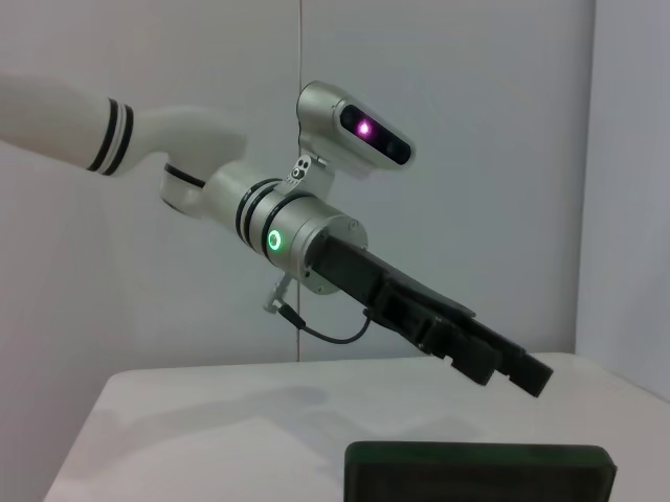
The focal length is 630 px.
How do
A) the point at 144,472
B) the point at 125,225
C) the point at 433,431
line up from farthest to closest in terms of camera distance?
the point at 125,225, the point at 433,431, the point at 144,472

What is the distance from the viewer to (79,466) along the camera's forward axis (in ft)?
1.675

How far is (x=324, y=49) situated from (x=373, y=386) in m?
0.397

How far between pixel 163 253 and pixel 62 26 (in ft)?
0.879

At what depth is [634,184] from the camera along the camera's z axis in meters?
0.741

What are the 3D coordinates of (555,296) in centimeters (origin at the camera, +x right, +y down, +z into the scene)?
(29.1, 6.0, 86.8)

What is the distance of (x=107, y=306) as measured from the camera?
75.0 cm

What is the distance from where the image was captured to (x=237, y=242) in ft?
2.517

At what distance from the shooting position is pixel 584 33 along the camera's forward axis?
807 mm

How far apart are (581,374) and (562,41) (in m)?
0.421

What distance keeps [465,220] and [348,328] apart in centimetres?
20.7

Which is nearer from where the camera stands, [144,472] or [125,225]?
[144,472]

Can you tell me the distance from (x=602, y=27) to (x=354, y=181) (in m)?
0.359

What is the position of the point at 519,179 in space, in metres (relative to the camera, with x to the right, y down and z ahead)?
(0.231, -0.095, 0.825)

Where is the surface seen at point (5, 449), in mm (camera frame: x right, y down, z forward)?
(-398, 233, 757)

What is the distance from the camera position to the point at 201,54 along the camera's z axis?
0.720 meters

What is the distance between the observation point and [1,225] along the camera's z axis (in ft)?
2.327

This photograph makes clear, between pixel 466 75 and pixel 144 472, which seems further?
pixel 466 75

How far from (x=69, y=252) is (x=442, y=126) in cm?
46.8

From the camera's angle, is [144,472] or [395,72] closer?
[144,472]

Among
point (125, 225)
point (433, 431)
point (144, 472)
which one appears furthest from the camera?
point (125, 225)

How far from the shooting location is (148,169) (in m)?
0.731

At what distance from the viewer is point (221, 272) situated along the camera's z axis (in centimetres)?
77.0
